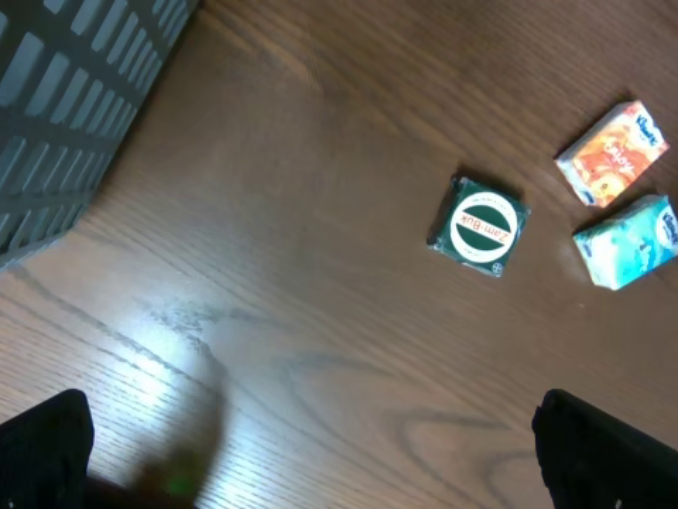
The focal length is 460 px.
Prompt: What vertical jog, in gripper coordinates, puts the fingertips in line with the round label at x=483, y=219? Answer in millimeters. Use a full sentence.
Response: The TCP, moving up or down in the gripper's own frame to center on the round label at x=483, y=219, needs to go 62 millimeters down.

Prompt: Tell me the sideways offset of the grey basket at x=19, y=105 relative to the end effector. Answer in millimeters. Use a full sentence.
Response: The side offset from the fingertips to the grey basket at x=19, y=105 works out to 109 millimeters to the left.

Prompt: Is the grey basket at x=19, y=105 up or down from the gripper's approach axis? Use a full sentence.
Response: For pointing at the grey basket at x=19, y=105, the required vertical shift in the tool frame is up.

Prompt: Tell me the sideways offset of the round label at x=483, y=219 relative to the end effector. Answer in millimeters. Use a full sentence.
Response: The side offset from the fingertips to the round label at x=483, y=219 works out to 138 millimeters to the right.

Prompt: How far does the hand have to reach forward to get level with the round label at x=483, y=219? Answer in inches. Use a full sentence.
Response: Along the gripper's pointing direction, the round label at x=483, y=219 lies ahead of the fingertips by 10.5 inches.

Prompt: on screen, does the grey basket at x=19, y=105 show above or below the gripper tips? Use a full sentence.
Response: The grey basket at x=19, y=105 appears above the gripper tips in the photo.

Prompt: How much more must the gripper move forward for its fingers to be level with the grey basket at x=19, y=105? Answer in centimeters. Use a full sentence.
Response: Only counting the approach direction, the grey basket at x=19, y=105 is forward of the fingertip plane by 10.8 centimeters.

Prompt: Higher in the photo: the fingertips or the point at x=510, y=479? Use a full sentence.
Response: The fingertips are higher in the photo.

